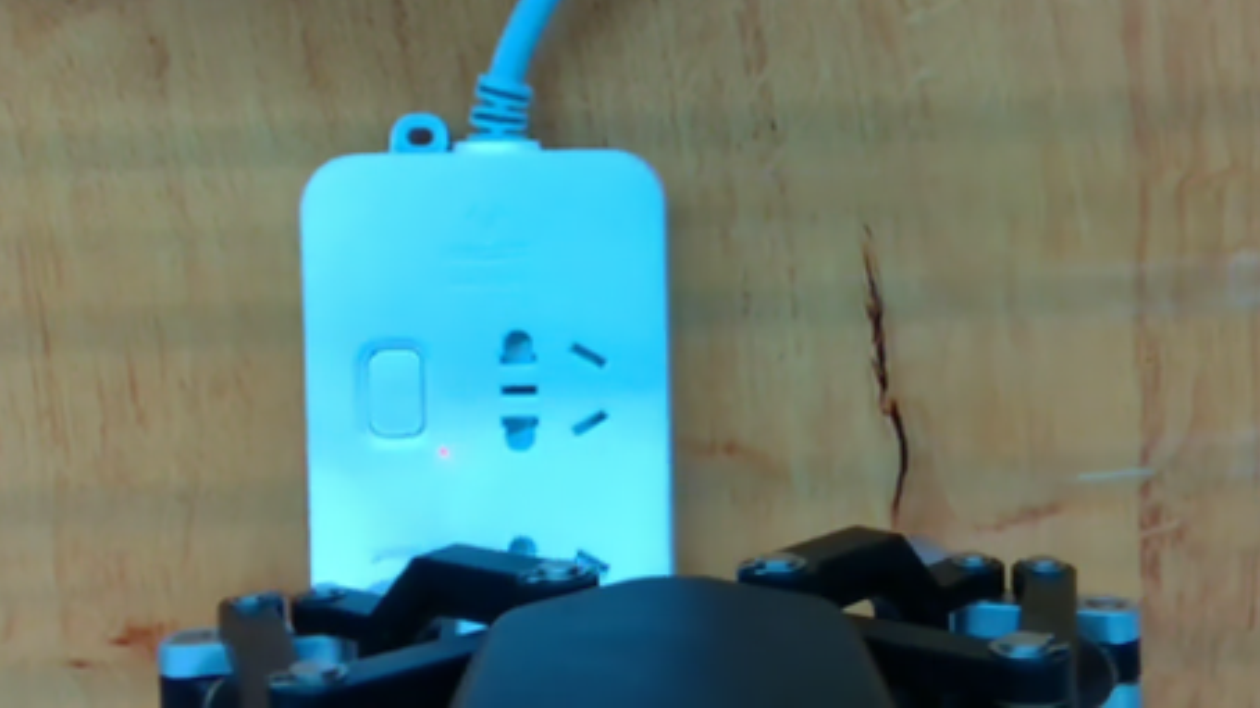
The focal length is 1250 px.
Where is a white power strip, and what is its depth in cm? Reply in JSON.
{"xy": [484, 245], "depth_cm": 25.3}
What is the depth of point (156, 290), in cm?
28.4
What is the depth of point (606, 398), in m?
0.255
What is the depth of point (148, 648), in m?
0.288
